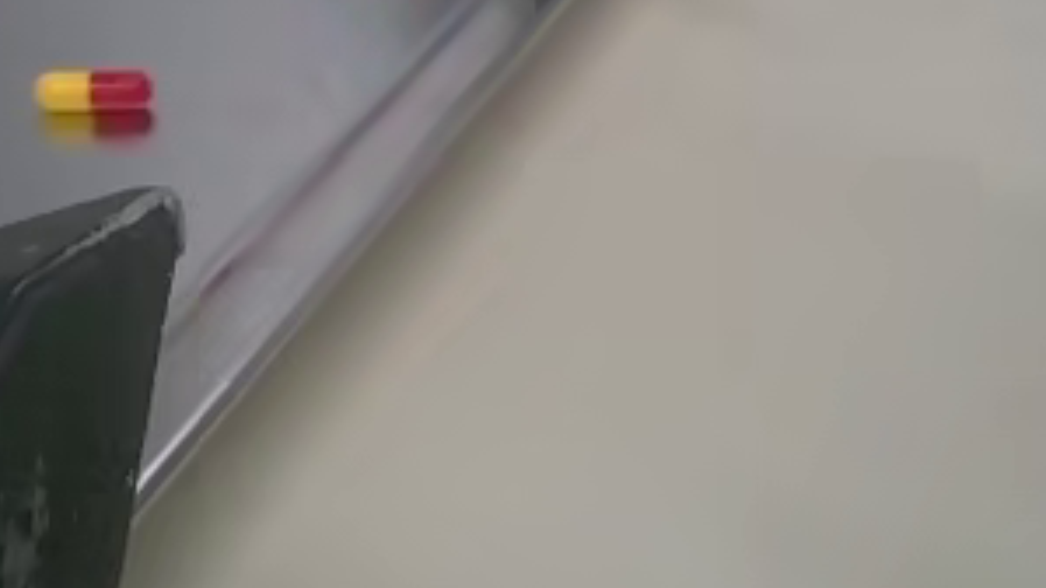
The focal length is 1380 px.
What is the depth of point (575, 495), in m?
0.190
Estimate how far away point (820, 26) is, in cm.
29.2
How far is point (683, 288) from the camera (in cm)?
22.5
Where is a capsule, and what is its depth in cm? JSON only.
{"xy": [64, 92], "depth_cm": 24.3}
